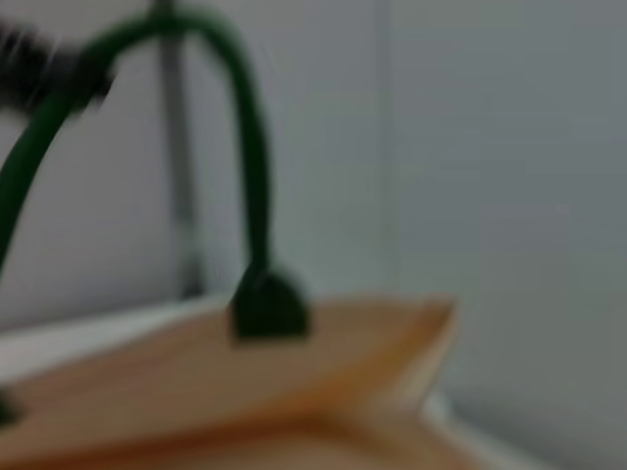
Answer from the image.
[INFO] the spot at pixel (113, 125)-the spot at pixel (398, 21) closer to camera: The spot at pixel (398, 21)
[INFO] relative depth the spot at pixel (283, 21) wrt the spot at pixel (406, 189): 0.114m
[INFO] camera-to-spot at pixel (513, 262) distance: 0.583m
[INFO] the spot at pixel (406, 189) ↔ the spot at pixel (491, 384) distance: 0.168m
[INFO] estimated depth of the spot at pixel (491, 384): 0.620m
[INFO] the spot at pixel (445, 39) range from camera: 0.609m
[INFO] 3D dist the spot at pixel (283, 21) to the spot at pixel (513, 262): 0.341m
